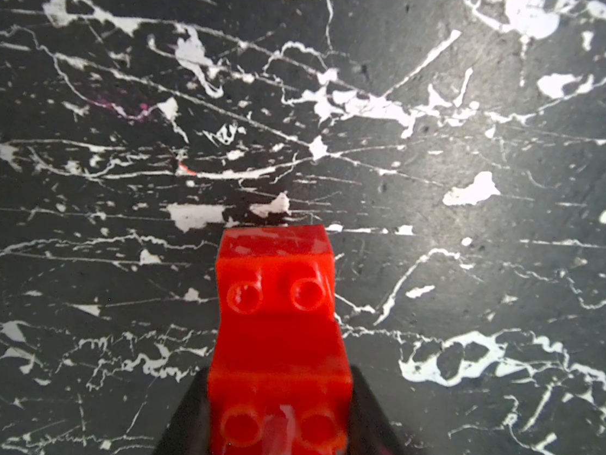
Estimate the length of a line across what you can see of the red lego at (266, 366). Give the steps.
Real size ≈ 2.8 cm
Endpoints: (211, 366), (348, 366)
Size in pixels = 348 - 211 = 137 px
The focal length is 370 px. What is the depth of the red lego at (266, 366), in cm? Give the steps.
Distance from the camera = focal length * real size / size in pixels = 370 * 2.8 / 137 = 7.6 cm
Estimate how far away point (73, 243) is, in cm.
13.3
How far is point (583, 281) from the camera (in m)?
0.142
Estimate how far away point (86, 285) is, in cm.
13.8
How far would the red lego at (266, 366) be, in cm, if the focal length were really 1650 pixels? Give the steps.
Distance from the camera = focal length * real size / size in pixels = 1650 * 2.8 / 137 = 33.7 cm
